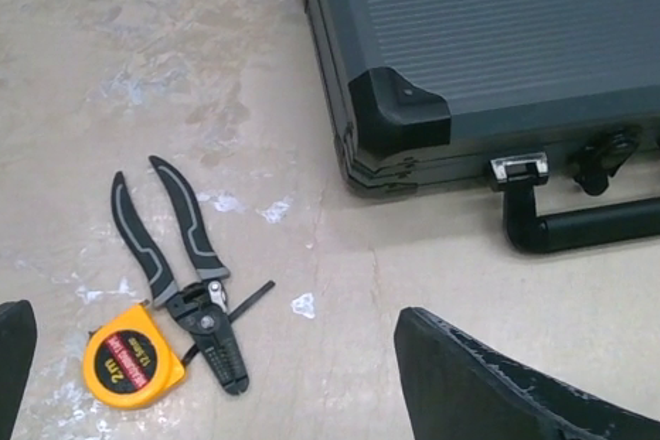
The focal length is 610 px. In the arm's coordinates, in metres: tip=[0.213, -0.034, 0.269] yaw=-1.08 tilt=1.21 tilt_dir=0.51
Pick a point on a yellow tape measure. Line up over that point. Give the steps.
Yellow tape measure: pixel (133, 368)
Spot straight below the gripper: (254, 400)
Offset right in the image: about -0.075 m
Offset up in the image: about 0.017 m
Image right, in the arm's axes = (cos(yaw), sin(yaw)) = (cos(-1.08), sin(-1.08)) = (0.471, -0.882)
Image up, in the arm's axes = (-sin(yaw), cos(yaw)) = (0.882, 0.471)
Move = offset right * image right + offset up * image up = -0.075 * (0.471, -0.882) + 0.017 * (0.882, 0.471) = (-0.020, 0.074) m
Target = tip + move = (0.213, -0.034) + (-0.020, 0.074) = (0.193, 0.040) m
Length of the move = sqrt((-0.020)^2 + 0.074^2) = 0.077 m
Lined up already (within 0.02 m)? 0.077 >= 0.02, so no
